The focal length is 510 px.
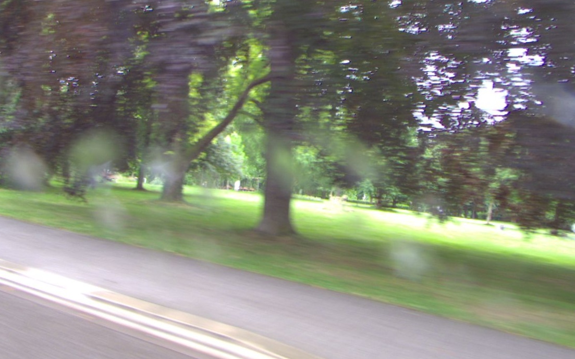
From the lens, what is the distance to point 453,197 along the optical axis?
17453mm

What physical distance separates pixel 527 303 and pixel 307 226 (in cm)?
1253

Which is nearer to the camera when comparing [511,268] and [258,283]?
[258,283]

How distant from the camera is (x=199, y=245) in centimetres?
1000

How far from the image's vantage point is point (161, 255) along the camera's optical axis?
852cm

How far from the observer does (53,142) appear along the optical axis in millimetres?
12377

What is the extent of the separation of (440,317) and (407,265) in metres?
4.27

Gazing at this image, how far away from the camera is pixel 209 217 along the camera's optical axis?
64.6 feet

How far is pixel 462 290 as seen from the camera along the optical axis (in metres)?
8.63

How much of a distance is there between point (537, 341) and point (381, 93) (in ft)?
16.2

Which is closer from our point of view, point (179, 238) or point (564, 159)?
point (564, 159)

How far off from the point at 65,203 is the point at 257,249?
9.65m

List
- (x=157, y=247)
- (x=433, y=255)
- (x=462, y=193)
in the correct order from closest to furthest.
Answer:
(x=157, y=247)
(x=433, y=255)
(x=462, y=193)

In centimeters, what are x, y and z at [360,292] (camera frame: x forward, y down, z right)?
(769, 160, 105)

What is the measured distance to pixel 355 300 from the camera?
7102 millimetres

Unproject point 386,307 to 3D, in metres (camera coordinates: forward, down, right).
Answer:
(6.98, 1.64, 1.28)

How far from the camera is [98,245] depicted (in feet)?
28.6

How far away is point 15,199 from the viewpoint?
15569 millimetres

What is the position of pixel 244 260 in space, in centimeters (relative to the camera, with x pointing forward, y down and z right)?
(892, 136, -76)

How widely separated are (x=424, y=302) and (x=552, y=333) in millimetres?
1534

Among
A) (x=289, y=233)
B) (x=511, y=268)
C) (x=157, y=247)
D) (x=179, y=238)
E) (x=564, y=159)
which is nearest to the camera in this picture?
(x=564, y=159)

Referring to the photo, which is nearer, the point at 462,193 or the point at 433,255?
the point at 433,255

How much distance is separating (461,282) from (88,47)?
732cm
